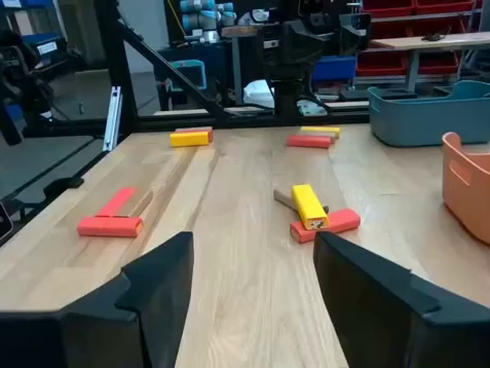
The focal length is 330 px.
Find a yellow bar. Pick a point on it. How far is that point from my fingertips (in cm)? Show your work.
Where the fingertips would meet: at (258, 243), depth ~ 10.9 cm
Yellow bar: at (181, 139), depth ~ 64.6 cm
Ahead = object depth - fingertip depth = 64.6 - 10.9 = 53.7 cm
Right of the fingertips ~ -9.7 cm
Down from the fingertips ~ -11.1 cm
Total distance = sqrt(ahead**2 + right**2 + down**2) = sqrt(53.7**2 + (-9.7)**2 + (-11.1)**2) = 55.7 cm
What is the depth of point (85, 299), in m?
0.06
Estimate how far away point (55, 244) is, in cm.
38.8
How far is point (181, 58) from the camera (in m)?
2.62
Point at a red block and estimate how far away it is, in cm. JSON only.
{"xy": [343, 219], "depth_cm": 36.4}
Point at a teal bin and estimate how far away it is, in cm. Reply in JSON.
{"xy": [410, 121], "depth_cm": 53.0}
